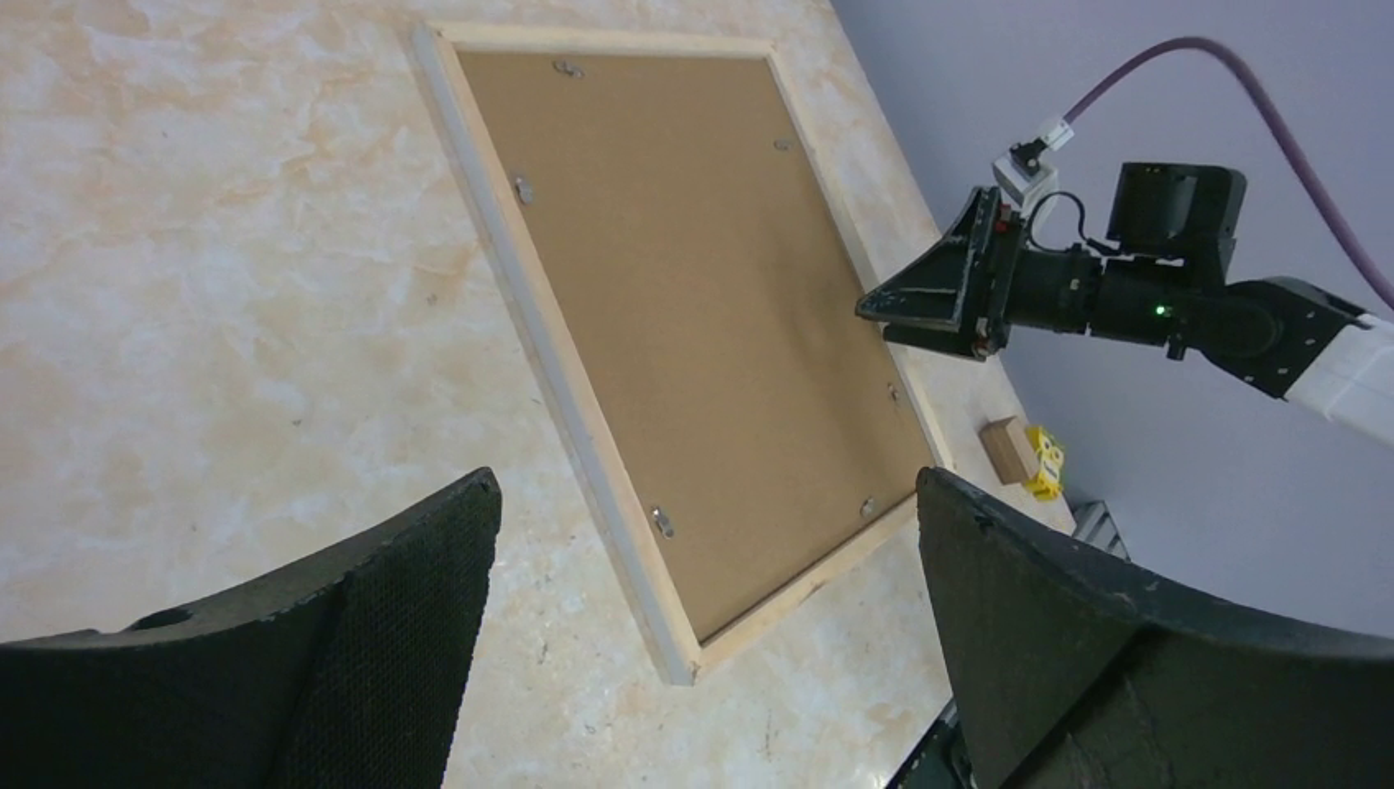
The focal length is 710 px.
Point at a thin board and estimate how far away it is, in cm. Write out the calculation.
Pixel: (761, 419)
Edge pixels: (610, 56), (820, 559)
Span in pixels = sqrt((820 - 610)**2 + (559 - 56)**2) = 545 px
Real span ~ 41.5 cm
Distance = focal length * real span / span in pixels = 710 * 41.5 / 545 = 54.1 cm
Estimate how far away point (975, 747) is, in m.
0.116
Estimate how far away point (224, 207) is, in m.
0.355
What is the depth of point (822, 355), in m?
0.596
